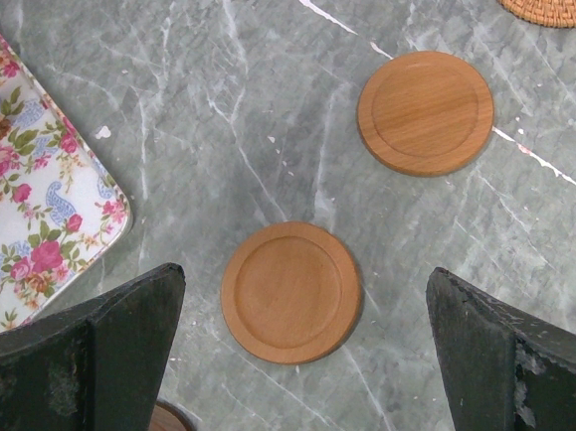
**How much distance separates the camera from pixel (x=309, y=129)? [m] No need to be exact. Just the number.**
0.31

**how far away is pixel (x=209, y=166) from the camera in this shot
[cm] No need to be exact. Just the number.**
32

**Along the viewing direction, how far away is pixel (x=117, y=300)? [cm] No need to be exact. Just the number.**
11

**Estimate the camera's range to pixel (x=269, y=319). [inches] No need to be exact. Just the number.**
11

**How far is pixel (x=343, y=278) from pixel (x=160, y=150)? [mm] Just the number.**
168

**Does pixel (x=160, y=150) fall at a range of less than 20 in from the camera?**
yep

